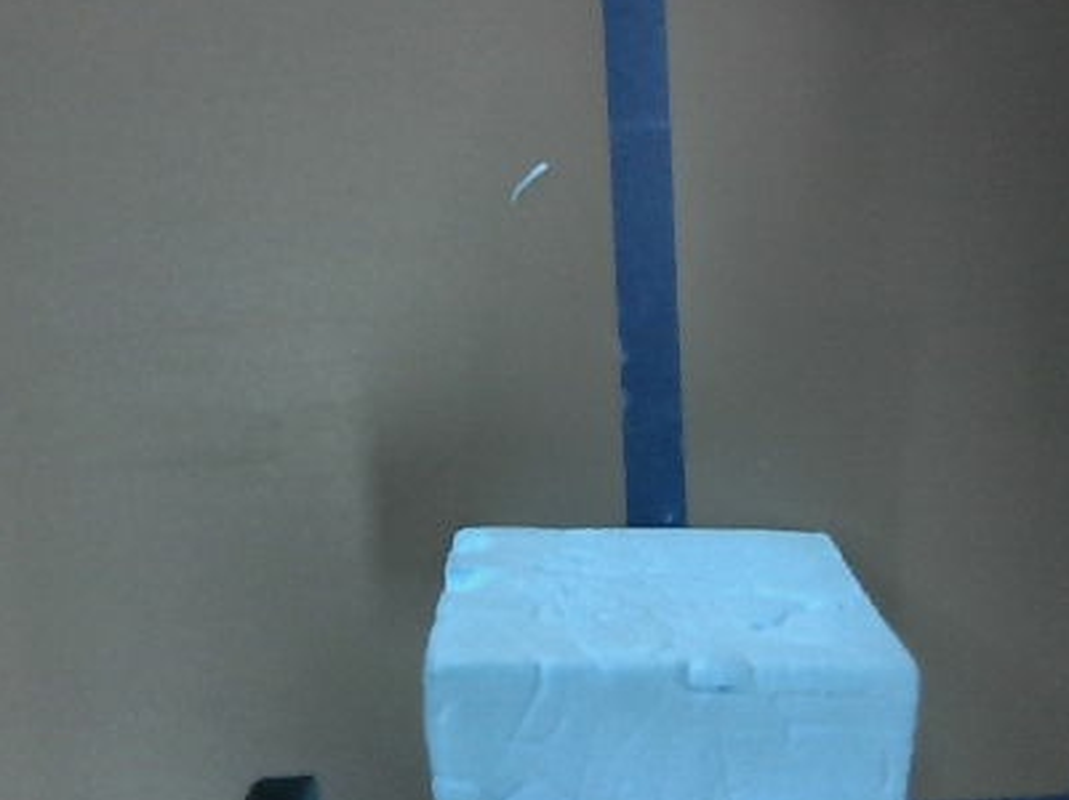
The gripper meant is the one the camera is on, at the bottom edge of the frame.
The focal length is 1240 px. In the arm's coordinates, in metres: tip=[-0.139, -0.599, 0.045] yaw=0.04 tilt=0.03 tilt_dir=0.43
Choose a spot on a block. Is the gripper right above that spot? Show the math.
Block: pixel (667, 764)
Going straight down, the gripper lands at: (689, 797)
Error right in the image ≈ -0.004 m
Error up in the image ≈ 0.010 m
Image right, in the arm's axes = (cos(yaw), sin(yaw)) = (cos(0.04), sin(0.04)) = (0.999, 0.040)
Image up, in the arm's axes = (-sin(yaw), cos(yaw)) = (-0.040, 0.999)
Move = error right · image right + error up · image up = -0.004 · (0.999, 0.040) + 0.010 · (-0.040, 0.999) = (-0.004, 0.010) m
Target = tip + move = (-0.139, -0.599) + (-0.004, 0.010) = (-0.143, -0.589) m
Length of the move = √((-0.004)² + 0.010²) = 0.011 m
Lined up (within 0.02 m)? 0.011 < 0.02, so yes
